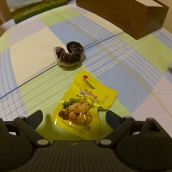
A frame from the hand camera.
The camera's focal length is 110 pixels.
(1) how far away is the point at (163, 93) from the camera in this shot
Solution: About 19.2 centimeters.
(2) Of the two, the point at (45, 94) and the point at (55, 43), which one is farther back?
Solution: The point at (55, 43).
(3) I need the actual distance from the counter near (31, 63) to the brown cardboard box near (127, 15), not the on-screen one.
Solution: About 29.7 centimeters.
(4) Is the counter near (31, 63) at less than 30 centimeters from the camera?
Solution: Yes.
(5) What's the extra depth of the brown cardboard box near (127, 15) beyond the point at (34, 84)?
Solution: About 4.8 centimeters.
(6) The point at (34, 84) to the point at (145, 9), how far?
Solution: About 31.9 centimeters.
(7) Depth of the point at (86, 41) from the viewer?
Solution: About 26.4 centimeters.
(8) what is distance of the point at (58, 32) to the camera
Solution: About 28.8 centimeters.
